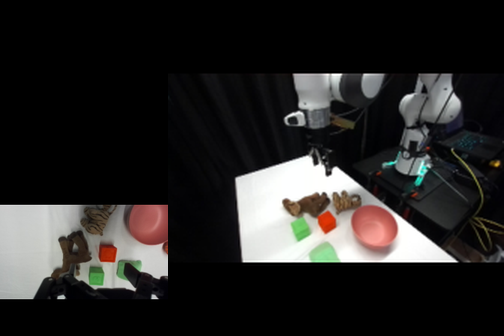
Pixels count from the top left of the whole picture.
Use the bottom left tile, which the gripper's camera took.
**how wide would u say the small green cube at (x=96, y=275) is
(in meters) Tell me briefly.**
Maybe 0.061 meters.

